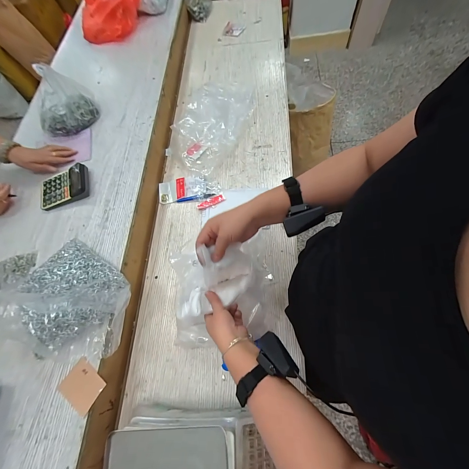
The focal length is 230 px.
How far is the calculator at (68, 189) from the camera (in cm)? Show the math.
Opposite edges: (41, 194), (89, 177)
Actual size ≈ 14.9 cm
Apparent size = sqrt((89 - 41)^2 + (194 - 177)^2) = 51 px
Distance from the camera = focal length * actual size / apparent size = 230 * 14.9 / 51 = 67.2 cm
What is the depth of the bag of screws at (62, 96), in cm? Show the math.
Opposite edges: (49, 65), (50, 135)
Actual size ≈ 21.7 cm
Apparent size = sqrt((50 - 49)^2 + (135 - 65)^2) = 70 px
Distance from the camera = focal length * actual size / apparent size = 230 * 21.7 / 70 = 71.3 cm
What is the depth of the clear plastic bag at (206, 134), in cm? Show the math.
Opposite edges: (239, 84), (190, 170)
Actual size ≈ 34.0 cm
Apparent size = sqrt((239 - 190)^2 + (170 - 84)^2) = 99 px
Distance from the camera = focal length * actual size / apparent size = 230 * 34.0 / 99 = 79.0 cm
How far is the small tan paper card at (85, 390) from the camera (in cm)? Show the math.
Opposite edges: (96, 370), (67, 400)
Actual size ≈ 9.0 cm
Apparent size = sqrt((96 - 67)^2 + (400 - 370)^2) = 42 px
Distance from the camera = focal length * actual size / apparent size = 230 * 9.0 / 42 = 49.3 cm
